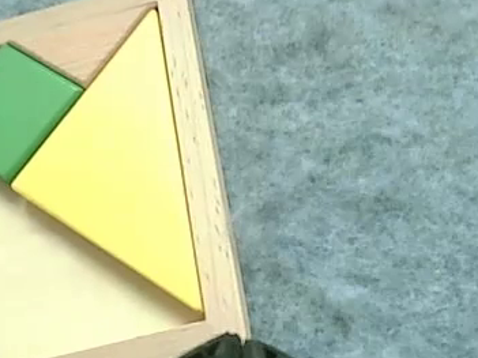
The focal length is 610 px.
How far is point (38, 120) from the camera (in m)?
0.176
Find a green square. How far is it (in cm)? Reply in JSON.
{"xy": [14, 100], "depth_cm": 18.0}
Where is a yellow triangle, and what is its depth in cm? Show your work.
Location: (105, 174)
Edge pixels: (12, 185), (179, 160)
Size in the image = sqrt((179 - 12)^2 + (185 - 160)^2) = 169 px
Physical size: about 4.7 cm
Distance = focal length * physical size / size in the image = 610 * 4.7 / 169 = 17.0 cm
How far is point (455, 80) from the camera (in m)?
0.172
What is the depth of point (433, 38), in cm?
17.8
